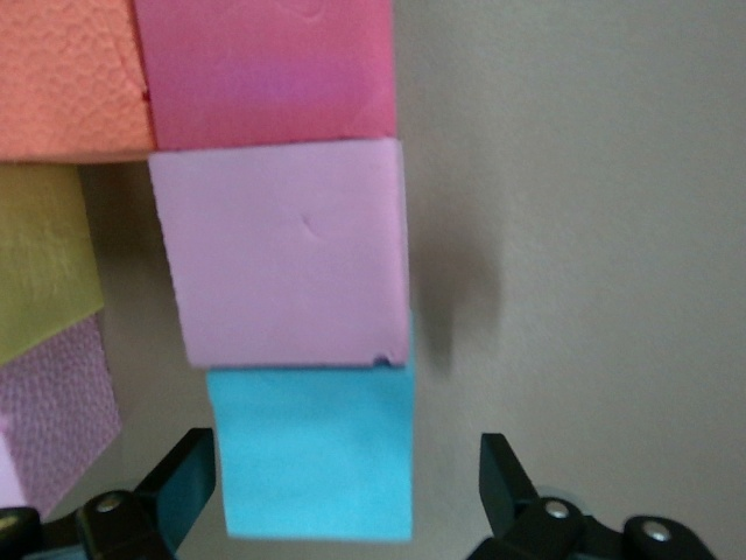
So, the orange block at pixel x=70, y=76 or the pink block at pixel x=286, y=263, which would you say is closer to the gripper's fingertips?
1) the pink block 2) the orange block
1
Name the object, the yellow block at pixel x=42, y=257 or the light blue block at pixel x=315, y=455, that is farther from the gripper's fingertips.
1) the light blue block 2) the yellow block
2
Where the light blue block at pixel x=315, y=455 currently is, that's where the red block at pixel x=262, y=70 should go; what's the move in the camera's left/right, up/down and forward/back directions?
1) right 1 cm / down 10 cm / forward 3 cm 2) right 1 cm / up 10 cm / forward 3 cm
1
